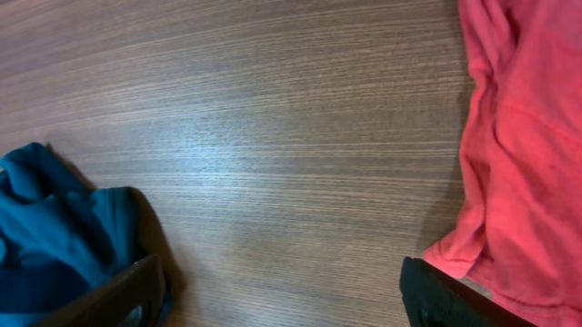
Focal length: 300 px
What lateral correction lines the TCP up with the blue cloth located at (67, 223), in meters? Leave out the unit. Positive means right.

-0.208

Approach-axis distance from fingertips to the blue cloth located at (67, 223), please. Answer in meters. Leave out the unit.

0.152

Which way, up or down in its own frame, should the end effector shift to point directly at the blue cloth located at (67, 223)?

down

